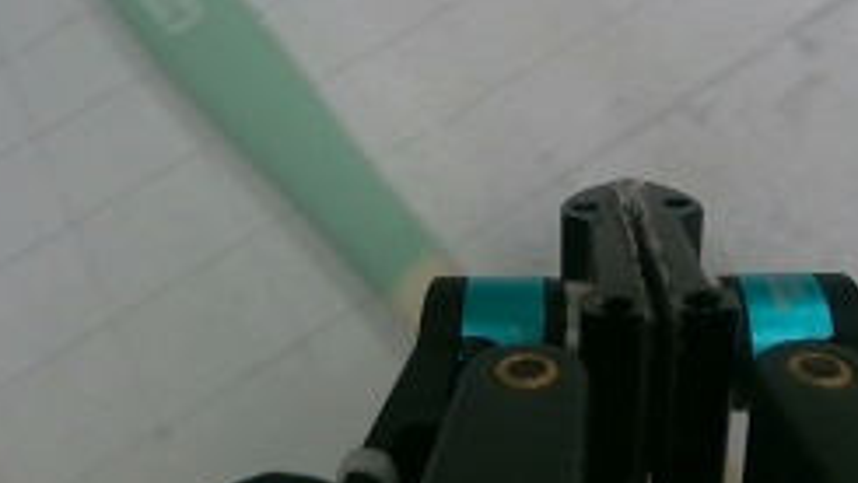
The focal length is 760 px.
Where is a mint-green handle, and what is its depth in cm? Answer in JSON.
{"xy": [187, 15], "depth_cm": 14.0}
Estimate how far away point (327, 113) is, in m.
0.13
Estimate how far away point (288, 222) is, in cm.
12.3
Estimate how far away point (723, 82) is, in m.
0.13
